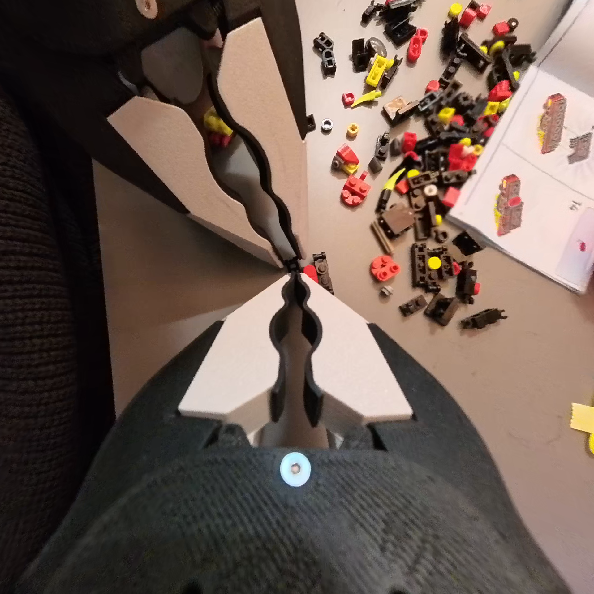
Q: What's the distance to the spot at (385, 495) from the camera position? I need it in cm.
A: 4.6 cm
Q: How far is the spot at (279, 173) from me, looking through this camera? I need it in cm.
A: 11.6 cm
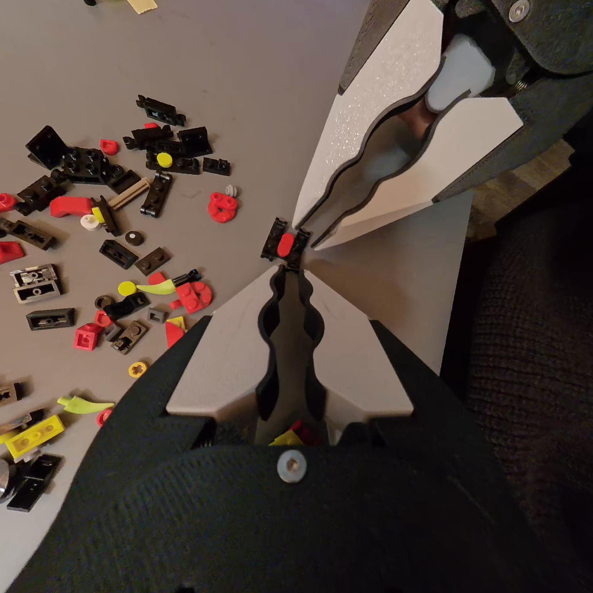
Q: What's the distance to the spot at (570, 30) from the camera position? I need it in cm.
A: 8.5 cm
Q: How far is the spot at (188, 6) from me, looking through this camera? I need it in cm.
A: 17.8 cm
